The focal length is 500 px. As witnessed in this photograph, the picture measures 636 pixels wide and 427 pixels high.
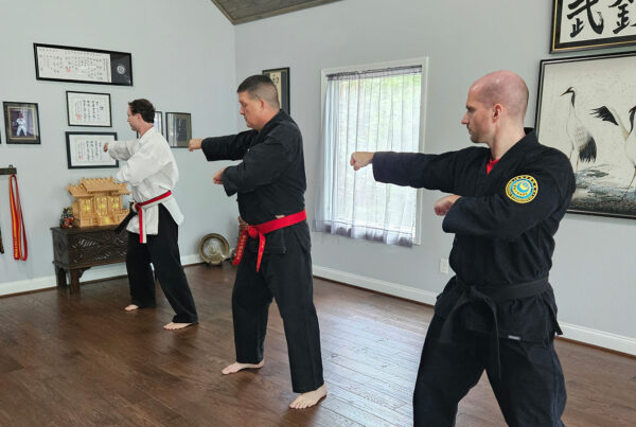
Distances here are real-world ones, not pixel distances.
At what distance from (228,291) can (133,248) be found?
1.00m

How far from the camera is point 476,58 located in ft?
12.0

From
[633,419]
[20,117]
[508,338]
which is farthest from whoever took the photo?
[20,117]

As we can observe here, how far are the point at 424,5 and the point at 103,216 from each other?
3.24m

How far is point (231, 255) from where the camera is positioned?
219 inches

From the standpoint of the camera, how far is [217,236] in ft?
17.7

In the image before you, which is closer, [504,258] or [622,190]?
[504,258]

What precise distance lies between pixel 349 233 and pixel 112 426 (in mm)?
2738

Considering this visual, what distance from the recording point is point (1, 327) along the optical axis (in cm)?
354

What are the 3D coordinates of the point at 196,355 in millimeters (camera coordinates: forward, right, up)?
(3090, -747, -874)

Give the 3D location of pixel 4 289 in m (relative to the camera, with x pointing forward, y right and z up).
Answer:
(4.28, -2.67, -0.65)

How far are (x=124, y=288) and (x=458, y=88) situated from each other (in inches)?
131

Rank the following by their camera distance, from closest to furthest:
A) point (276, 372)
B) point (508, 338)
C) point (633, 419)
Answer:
point (508, 338) < point (633, 419) < point (276, 372)

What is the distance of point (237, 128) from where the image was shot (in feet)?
18.6

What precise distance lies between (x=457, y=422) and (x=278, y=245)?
1.18 m

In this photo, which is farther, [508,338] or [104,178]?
[104,178]

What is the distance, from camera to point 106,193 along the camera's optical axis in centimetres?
449

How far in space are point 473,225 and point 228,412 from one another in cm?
160

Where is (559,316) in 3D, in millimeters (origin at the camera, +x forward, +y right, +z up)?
(3443, 1654, -705)

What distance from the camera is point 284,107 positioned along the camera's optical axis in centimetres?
514

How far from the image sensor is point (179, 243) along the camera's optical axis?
531 centimetres

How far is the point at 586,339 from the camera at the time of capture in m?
3.28

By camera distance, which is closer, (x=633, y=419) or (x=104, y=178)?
(x=633, y=419)
